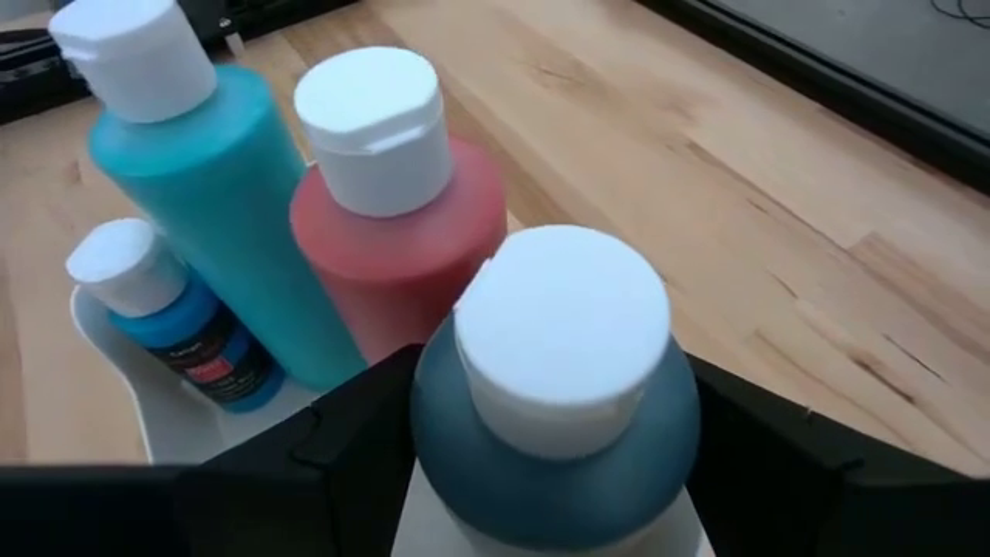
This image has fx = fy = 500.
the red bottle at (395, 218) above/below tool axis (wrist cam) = up by 3.1cm
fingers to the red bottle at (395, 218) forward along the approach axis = 0.6cm
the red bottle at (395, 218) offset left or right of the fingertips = left by 3.1cm
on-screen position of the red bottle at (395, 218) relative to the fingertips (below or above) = above
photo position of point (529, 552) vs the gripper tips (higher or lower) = lower
